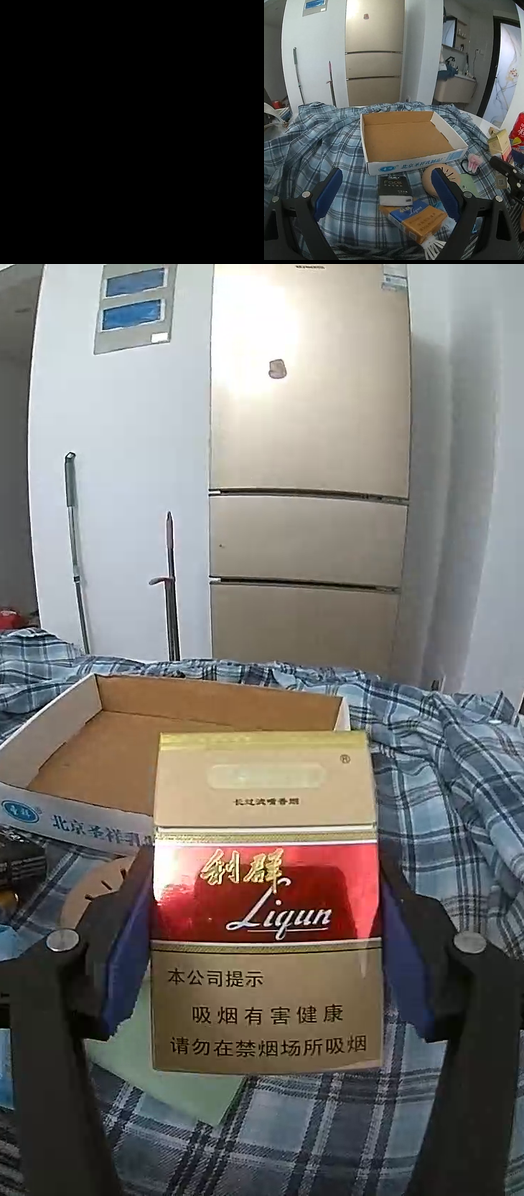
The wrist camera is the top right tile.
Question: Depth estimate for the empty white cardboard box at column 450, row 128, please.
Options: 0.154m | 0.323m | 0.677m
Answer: 0.323m

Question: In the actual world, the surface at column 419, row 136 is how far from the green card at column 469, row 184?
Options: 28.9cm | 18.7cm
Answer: 18.7cm

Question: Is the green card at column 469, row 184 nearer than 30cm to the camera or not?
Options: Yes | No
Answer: Yes

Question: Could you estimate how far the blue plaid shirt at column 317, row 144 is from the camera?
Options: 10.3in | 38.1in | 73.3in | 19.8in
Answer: 10.3in

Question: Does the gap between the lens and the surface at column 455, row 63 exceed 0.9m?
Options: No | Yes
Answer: Yes

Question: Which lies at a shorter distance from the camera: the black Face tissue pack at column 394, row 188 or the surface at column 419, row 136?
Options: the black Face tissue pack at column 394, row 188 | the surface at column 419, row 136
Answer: the black Face tissue pack at column 394, row 188

